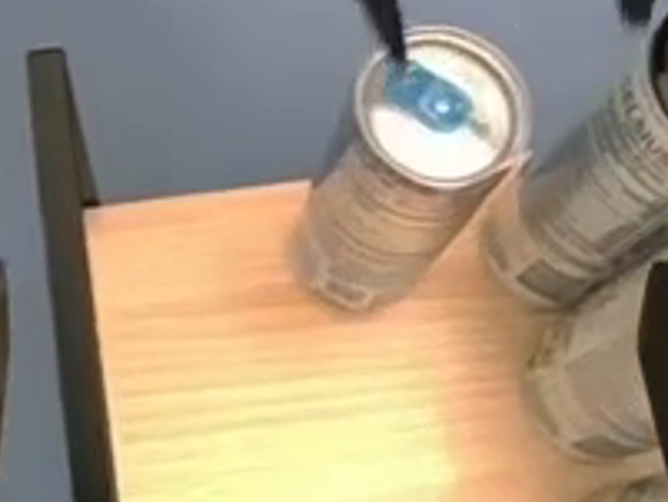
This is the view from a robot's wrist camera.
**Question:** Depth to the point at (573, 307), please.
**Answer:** 42.8 centimetres

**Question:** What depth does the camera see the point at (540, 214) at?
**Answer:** 39.3 centimetres

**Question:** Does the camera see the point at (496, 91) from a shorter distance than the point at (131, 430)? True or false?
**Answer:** true

